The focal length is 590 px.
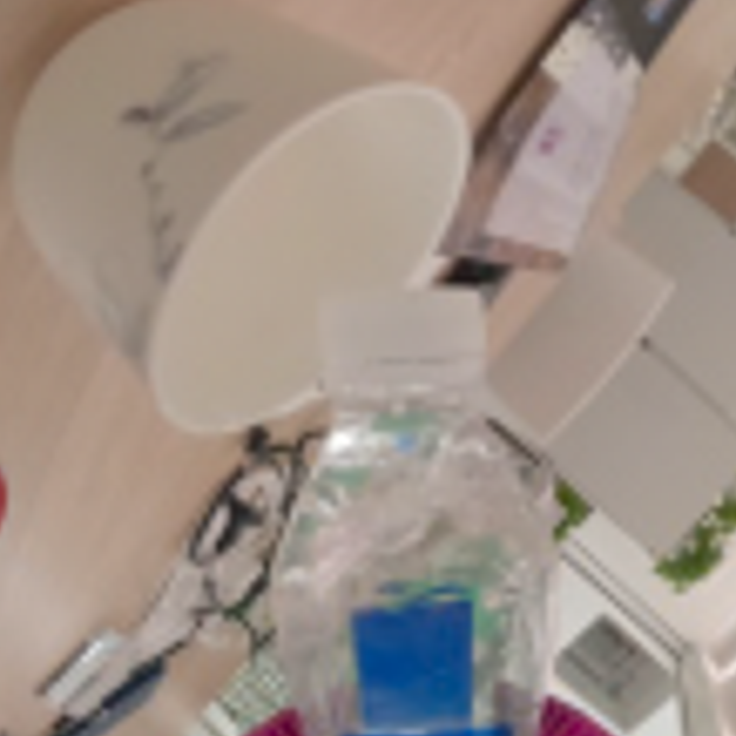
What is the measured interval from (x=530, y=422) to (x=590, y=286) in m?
0.273

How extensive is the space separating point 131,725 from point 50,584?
0.529m

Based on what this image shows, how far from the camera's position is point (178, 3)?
0.142 m

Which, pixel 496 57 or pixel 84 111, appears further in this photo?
pixel 496 57

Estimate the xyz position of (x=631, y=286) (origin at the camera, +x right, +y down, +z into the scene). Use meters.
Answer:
(0.454, -0.155, 0.959)

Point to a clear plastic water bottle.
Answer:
[422, 658]

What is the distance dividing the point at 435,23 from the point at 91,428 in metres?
0.253

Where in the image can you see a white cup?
[253, 172]

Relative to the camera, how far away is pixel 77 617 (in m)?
0.365

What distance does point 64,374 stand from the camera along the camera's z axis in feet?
0.752

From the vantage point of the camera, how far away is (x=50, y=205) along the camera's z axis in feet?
0.431

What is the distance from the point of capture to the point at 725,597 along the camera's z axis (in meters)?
5.337

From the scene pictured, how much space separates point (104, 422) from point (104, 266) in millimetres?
173

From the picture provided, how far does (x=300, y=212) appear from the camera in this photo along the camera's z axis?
0.165m

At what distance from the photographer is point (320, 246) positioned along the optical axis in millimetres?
168

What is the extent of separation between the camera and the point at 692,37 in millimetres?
484

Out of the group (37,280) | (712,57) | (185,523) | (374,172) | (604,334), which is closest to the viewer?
(374,172)

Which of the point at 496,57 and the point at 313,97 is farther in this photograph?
the point at 496,57

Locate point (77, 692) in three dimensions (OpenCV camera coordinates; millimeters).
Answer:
(-263, 265, 409)
